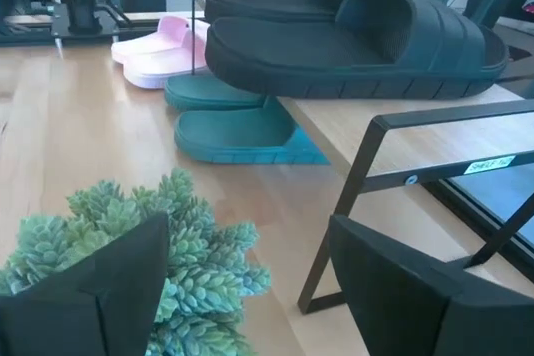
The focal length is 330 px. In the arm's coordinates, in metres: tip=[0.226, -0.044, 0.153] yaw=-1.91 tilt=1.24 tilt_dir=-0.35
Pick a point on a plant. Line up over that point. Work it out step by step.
Plant: pixel (213, 278)
Where the gripper would land: (239, 311)
Offset right in the picture ≈ -0.012 m
Offset up in the picture ≈ 0.012 m
Picture right, in the arm's axes = (cos(yaw), sin(yaw)) = (cos(-1.91), sin(-1.91)) = (-0.333, -0.943)
Picture up, in the arm's axes = (-sin(yaw), cos(yaw)) = (0.943, -0.333)
Move = offset right × picture right + offset up × picture up = -0.012 × (-0.333, -0.943) + 0.012 × (0.943, -0.333) = (0.015, 0.007) m
Goal = tip + move = (0.226, -0.044) + (0.015, 0.007) = (0.241, -0.037) m
Length of the move = √(0.015² + 0.007²) = 0.017 m
Already lined up (within 0.02 m)? 0.017 < 0.02, so yes
